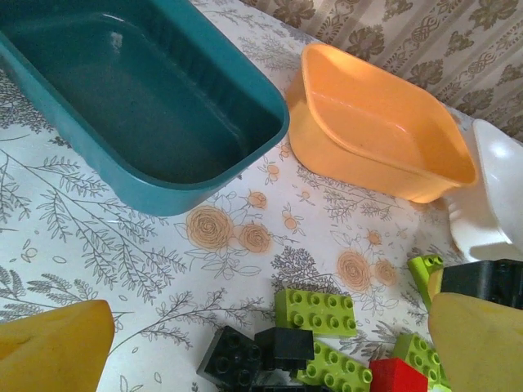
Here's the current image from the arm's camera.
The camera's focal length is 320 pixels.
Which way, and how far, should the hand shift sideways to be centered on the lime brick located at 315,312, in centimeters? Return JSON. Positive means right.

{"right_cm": 3.7}

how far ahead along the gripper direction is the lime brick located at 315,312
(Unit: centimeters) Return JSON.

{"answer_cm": 11.2}

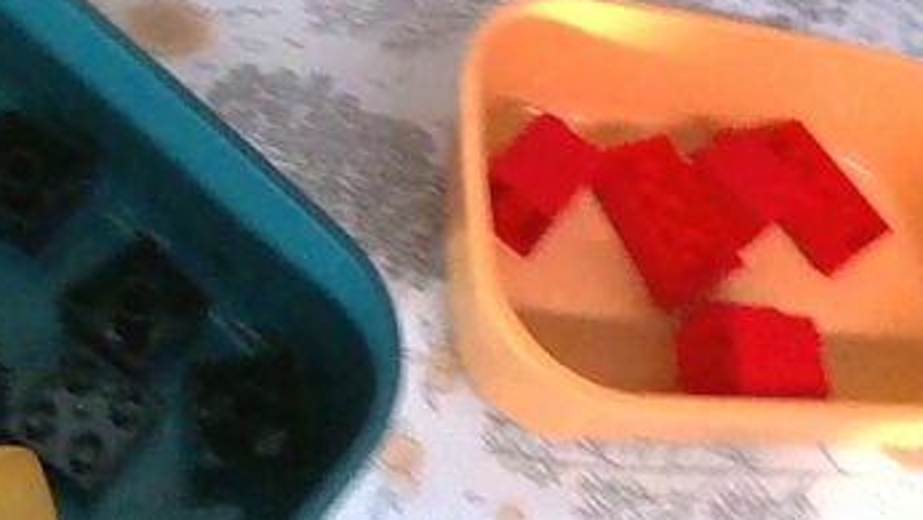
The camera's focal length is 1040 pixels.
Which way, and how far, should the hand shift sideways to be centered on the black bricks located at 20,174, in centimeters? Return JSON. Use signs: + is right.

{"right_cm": -16.7}

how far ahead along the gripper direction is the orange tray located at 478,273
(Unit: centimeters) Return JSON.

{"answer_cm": 19.0}

